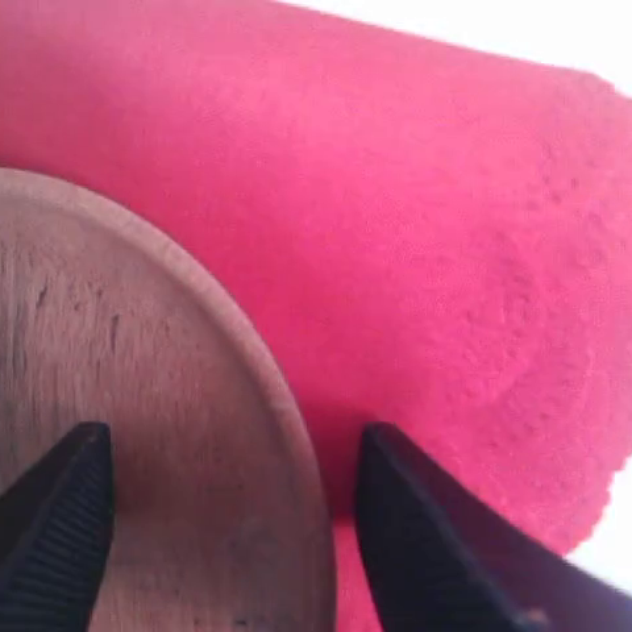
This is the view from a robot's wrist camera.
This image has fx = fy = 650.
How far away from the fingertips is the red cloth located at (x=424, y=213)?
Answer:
5.8cm.
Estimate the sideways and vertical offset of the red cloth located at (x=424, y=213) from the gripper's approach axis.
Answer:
Right: 3.3cm, then up: 4.6cm.
